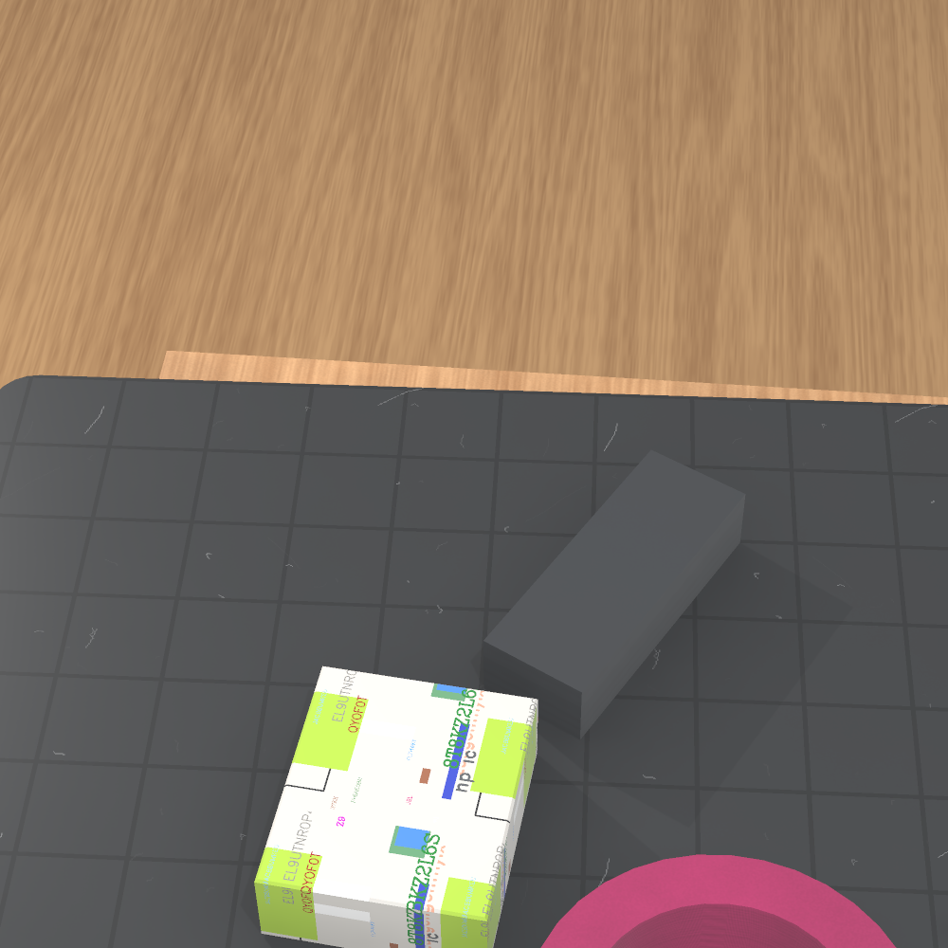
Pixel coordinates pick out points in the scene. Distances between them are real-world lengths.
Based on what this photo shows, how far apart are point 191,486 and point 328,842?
0.604ft

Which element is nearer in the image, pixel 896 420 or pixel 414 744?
pixel 414 744

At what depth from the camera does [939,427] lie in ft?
2.73

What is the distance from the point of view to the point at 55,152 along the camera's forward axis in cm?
209.1

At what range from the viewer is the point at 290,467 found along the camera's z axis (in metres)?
0.82

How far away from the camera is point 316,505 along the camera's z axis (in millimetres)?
809

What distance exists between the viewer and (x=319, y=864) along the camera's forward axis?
67.0 centimetres

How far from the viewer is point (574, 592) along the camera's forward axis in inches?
29.42

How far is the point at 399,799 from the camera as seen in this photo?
68.6 centimetres

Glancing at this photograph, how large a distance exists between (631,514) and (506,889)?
0.465 feet

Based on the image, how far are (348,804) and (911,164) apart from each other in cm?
149.8

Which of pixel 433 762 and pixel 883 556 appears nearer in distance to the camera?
pixel 433 762

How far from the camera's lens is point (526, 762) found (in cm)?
70.4

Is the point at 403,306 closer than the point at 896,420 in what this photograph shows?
No

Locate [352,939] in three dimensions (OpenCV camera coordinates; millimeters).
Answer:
(-36, 139, 679)

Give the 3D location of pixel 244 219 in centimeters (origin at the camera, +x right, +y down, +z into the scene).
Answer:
(-20.4, -22.6, 202.3)

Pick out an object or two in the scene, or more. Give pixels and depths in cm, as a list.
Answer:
- block (613, 592): 74.7 cm

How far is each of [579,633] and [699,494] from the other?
74mm
